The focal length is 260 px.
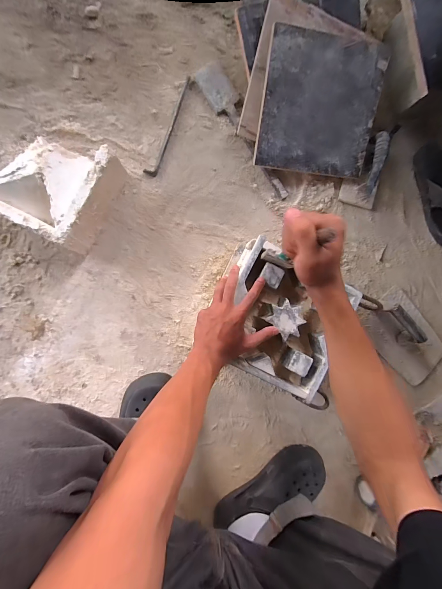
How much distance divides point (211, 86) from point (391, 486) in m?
0.747

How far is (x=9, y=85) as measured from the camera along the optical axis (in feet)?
1.772

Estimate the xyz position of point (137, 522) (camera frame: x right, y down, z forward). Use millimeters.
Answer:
(-54, 147, 168)

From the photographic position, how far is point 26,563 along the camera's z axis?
0.503 feet

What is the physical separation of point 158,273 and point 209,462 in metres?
0.442

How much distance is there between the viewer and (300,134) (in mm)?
559

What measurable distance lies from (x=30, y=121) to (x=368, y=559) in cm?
98.8

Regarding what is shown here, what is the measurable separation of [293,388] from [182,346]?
25.1 cm

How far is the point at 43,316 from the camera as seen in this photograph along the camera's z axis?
548 millimetres

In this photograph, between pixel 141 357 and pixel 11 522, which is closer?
pixel 11 522

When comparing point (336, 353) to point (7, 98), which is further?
point (7, 98)

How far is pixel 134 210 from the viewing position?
0.571 m

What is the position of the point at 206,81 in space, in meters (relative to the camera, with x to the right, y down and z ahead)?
(-0.031, -0.460, 0.561)

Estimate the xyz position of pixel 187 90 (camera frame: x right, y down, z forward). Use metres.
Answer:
(-0.073, -0.445, 0.567)

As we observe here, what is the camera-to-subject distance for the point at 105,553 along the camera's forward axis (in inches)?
6.05

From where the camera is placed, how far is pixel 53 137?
55.8cm

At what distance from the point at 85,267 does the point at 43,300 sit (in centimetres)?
10.8

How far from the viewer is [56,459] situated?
177mm

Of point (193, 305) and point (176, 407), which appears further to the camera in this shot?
point (193, 305)

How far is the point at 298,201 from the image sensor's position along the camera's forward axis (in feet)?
1.981

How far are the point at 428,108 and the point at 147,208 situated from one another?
656mm

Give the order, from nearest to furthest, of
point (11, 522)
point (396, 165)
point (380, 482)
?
point (11, 522) < point (380, 482) < point (396, 165)

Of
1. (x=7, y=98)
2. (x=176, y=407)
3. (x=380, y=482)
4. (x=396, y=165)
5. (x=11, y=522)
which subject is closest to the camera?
(x=11, y=522)
